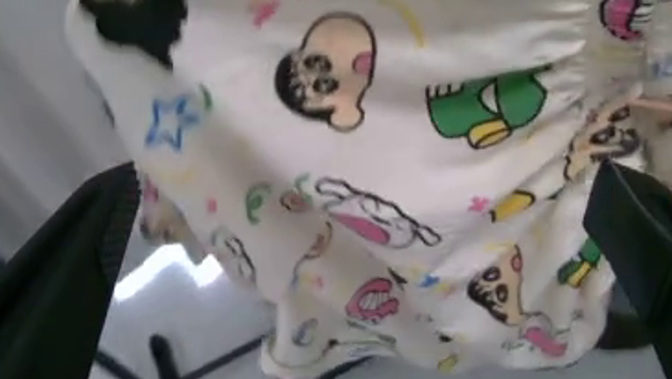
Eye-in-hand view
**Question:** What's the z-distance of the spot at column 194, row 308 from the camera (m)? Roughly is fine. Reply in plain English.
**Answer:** The depth is 1.3 meters.

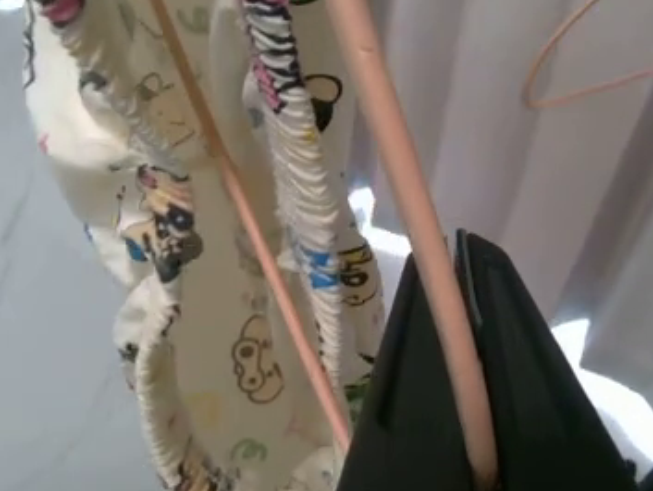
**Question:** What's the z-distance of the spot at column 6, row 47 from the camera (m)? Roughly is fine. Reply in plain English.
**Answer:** The depth is 1.9 meters.

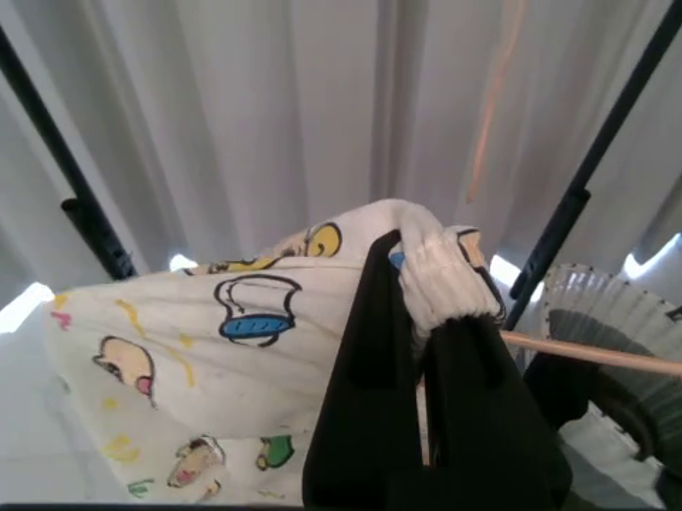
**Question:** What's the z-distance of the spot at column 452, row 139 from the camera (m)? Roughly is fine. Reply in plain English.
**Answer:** The depth is 1.1 meters.

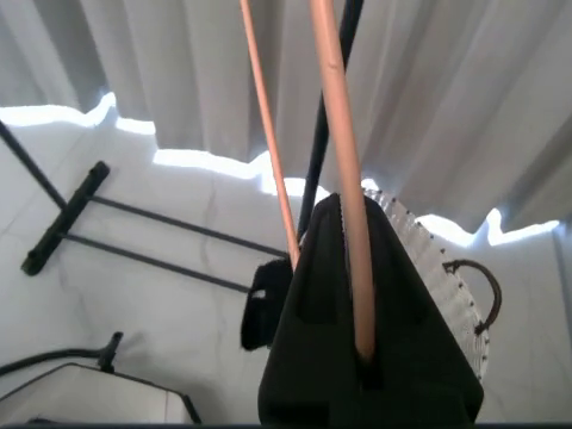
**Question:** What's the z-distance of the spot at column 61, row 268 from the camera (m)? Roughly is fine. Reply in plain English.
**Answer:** The depth is 1.1 meters.

